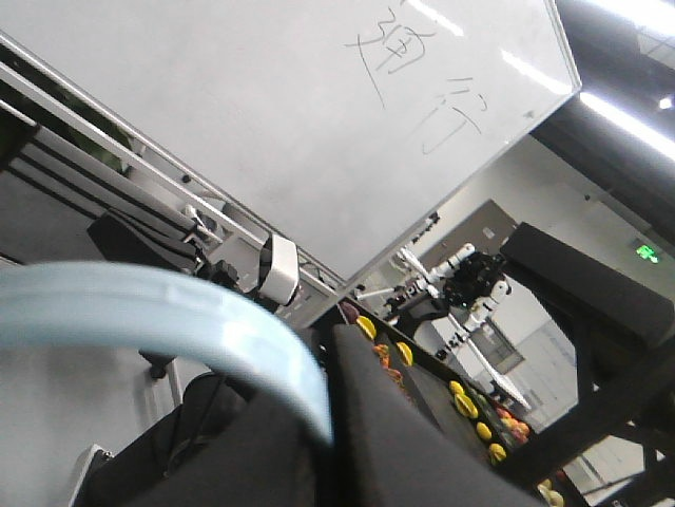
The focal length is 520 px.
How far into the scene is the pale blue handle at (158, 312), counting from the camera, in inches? 2.4 inches
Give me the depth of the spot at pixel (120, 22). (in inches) 35.7 inches
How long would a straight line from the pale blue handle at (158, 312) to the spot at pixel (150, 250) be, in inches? 13.8 inches
